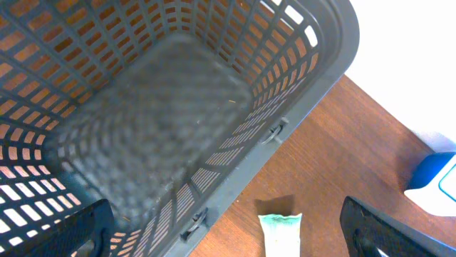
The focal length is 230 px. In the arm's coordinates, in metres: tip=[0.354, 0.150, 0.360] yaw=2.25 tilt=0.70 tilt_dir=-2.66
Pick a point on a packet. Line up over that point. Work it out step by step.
Packet: pixel (280, 232)
Where the gripper would land: (209, 196)
Error right in the image: about 0.163 m
Error up in the image: about -0.086 m
Image right, in the arm's axes = (cos(yaw), sin(yaw)) = (cos(2.25), sin(2.25)) = (-0.628, 0.778)
Image up, in the arm's axes = (-sin(yaw), cos(yaw)) = (-0.778, -0.628)
Move = error right * image right + error up * image up = 0.163 * (-0.628, 0.778) + (-0.086) * (-0.778, -0.628) = (-0.035, 0.181) m
New position = tip + move = (0.354, 0.150) + (-0.035, 0.181) = (0.319, 0.331) m
Distance to move = sqrt((-0.035)^2 + 0.181^2) = 0.184 m
Lined up before the move (within 0.02 m)? 0.184 >= 0.02, so no
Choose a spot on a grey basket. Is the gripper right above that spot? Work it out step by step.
Grey basket: pixel (178, 107)
Where the gripper would land: (209, 196)
Error right in the image: about -0.046 m
Error up in the image: about 0.154 m
Image right, in the arm's axes = (cos(yaw), sin(yaw)) = (cos(2.25), sin(2.25)) = (-0.628, 0.778)
Image up, in the arm's axes = (-sin(yaw), cos(yaw)) = (-0.778, -0.628)
Move = error right * image right + error up * image up = -0.046 * (-0.628, 0.778) + 0.154 * (-0.778, -0.628) = (-0.091, -0.133) m
New position = tip + move = (0.354, 0.150) + (-0.091, -0.133) = (0.263, 0.017) m
Distance to move = sqrt((-0.091)^2 + (-0.133)^2) = 0.161 m
Lined up (within 0.02 m)? 0.161 >= 0.02, so no
